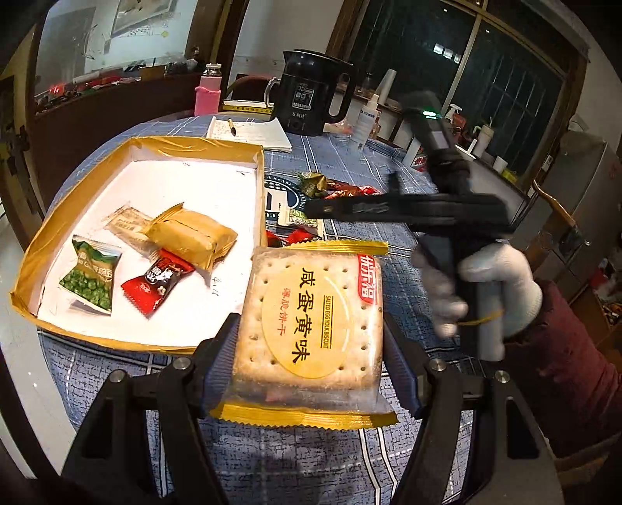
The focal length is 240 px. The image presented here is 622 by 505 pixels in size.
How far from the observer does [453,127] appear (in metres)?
1.221

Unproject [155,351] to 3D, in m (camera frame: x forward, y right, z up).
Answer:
(0.103, -0.083, -0.052)

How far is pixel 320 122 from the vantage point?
56.7 centimetres

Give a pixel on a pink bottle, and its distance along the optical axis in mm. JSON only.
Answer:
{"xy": [207, 96], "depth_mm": 555}

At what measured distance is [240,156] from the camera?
0.336 metres

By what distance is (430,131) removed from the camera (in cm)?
13.3

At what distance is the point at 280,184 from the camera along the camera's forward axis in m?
0.344

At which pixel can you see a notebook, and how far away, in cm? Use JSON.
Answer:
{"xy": [252, 134], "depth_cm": 46.4}

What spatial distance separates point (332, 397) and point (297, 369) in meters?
0.019

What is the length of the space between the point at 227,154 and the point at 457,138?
5.345 ft

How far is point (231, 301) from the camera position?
0.597 ft

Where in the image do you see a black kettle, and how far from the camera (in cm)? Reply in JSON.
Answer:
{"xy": [311, 99], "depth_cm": 50.5}

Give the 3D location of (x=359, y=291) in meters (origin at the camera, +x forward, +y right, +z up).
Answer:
(0.110, 0.024, -0.017)

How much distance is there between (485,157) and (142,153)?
6.193ft

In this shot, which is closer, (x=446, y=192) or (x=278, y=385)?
(x=278, y=385)

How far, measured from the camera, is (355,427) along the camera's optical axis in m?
0.080

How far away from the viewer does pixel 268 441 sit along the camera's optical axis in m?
0.115

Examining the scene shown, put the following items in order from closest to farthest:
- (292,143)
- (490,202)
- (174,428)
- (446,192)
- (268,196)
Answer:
(174,428)
(490,202)
(446,192)
(268,196)
(292,143)

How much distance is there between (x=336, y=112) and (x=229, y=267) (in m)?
1.660

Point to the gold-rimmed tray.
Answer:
(259, 183)

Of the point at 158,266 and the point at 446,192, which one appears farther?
the point at 158,266
